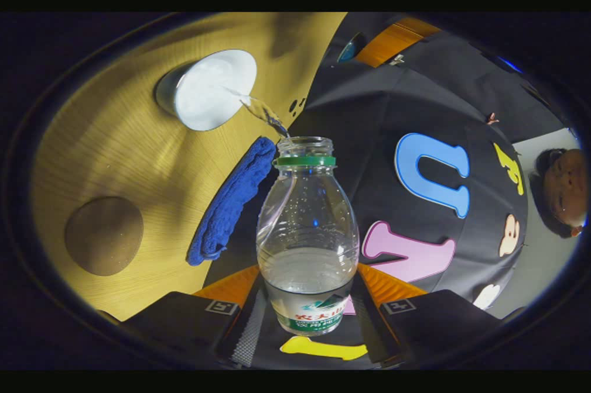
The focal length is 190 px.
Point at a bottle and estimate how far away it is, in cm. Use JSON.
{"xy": [306, 233], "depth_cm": 9.9}
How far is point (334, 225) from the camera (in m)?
0.102
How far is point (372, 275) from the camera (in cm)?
11.4
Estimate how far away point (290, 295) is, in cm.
10.2
